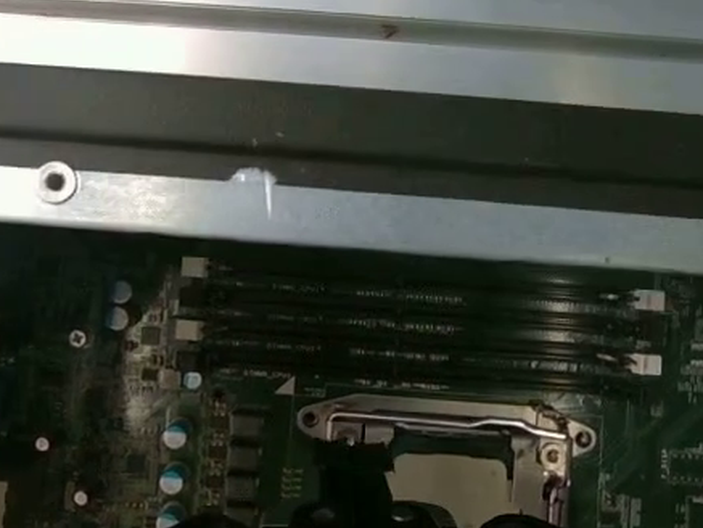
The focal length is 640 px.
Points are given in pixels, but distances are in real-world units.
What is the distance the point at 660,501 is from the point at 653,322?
0.219ft

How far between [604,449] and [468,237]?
0.611 ft

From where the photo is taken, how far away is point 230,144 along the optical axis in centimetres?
7.3

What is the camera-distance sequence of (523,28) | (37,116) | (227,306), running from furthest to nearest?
(523,28)
(227,306)
(37,116)

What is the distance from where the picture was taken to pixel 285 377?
0.226m

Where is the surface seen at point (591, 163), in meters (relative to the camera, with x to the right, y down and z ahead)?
(0.028, -0.012, 0.075)

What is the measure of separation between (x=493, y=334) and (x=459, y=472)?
0.048m

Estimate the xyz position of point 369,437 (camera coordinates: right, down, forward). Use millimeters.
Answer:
(6, 58, 220)

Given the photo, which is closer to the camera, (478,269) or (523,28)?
(478,269)

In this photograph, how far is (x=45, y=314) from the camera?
22.1 centimetres

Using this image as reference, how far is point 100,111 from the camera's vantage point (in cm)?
7.3

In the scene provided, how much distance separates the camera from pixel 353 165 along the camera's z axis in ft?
0.246

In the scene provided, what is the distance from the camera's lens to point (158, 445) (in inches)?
8.79

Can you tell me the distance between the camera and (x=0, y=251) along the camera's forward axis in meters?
0.180

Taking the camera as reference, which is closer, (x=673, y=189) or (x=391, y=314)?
(x=673, y=189)

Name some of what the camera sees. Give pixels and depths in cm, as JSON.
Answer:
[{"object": "case wall", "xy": [282, 210], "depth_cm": 7.4}]

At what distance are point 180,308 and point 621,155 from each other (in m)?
0.173

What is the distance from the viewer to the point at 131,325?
0.730 feet
